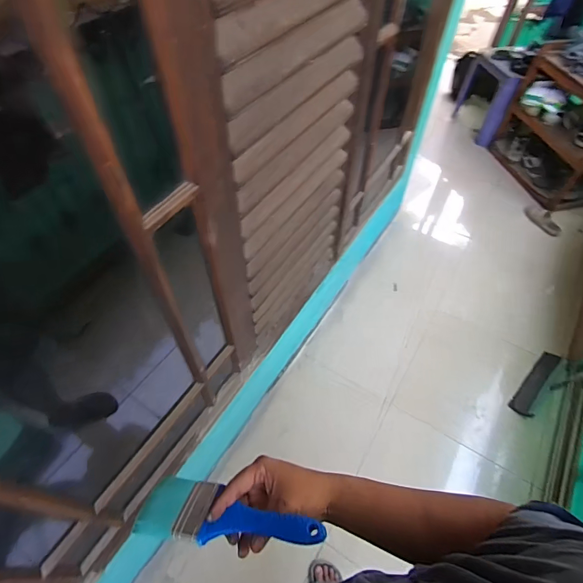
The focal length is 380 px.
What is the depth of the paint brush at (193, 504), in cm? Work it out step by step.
Opposite edges: (144, 503), (326, 536)
Real span across the view ≈ 19.7 cm
Span in pixels = √((326 − 144)² + (536 − 503)²) = 185 px
Depth = focal length × real span / span in pixels = 380 × 19.7 / 185 = 40.5 cm
